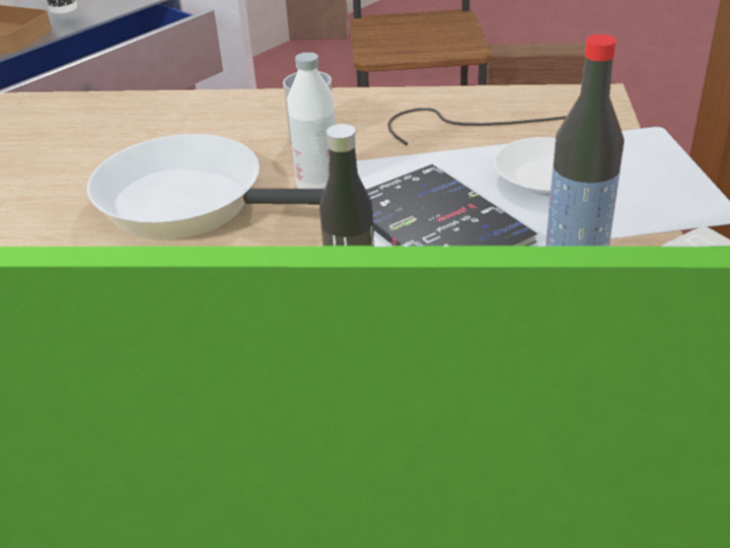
From the viewpoint, pixel 490,105 is farther than the bottle at pixel 310,123 by approximately 0.27 meters.
Judging by eye, the pan at pixel 184,186 is 1.31 meters from the camera.
Relative to the camera, pixel 529,143 sits at a depth of 1.33 meters.
The pan at pixel 184,186 lies at a distance from the bottle at pixel 310,123 of about 0.23 meters.
Pixel 318,79 is at a depth of 1.20 meters.
The depth of pixel 303,190 is 1.17 meters.
From the camera's viewpoint, the closer of pixel 602,93 and pixel 63,50 is pixel 602,93.
